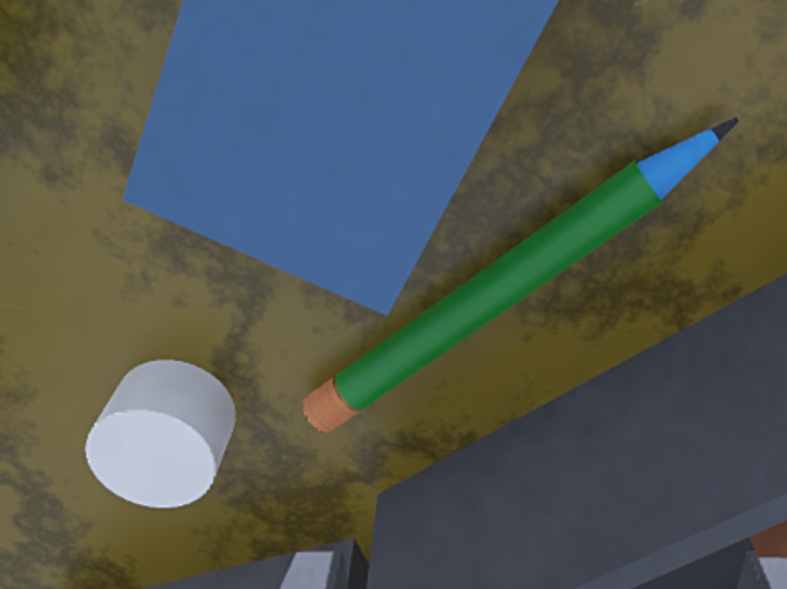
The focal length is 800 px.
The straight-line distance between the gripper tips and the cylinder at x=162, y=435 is 13.2 centimetres.
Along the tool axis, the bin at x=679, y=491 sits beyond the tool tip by 5.7 centimetres.
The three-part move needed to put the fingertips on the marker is 0.1 centimetres left, 0.1 centimetres up and 10.0 centimetres forward.
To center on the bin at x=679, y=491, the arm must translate right.
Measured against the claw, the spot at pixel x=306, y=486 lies left.
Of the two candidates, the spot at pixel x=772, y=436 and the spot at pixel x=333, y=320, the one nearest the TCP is the spot at pixel x=772, y=436.
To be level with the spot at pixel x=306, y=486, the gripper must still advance 11.2 centimetres.
